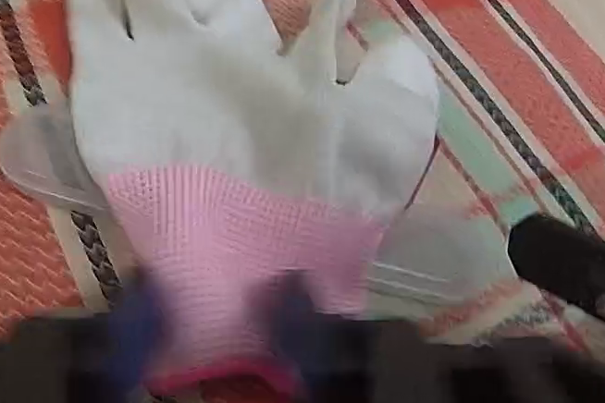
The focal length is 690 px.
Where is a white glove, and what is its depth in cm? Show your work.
Position in the image: (239, 166)
Endpoints: (70, 89), (382, 231)
Size in the image = √((382 − 70)² + (231 − 89)²) = 343 px
True size ≈ 9.2 cm
Distance from the camera = focal length × true size ÷ size in the image = 690 × 9.2 ÷ 343 = 18.5 cm
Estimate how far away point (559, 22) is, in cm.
29.3
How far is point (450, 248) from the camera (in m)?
0.195
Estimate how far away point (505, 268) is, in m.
0.194
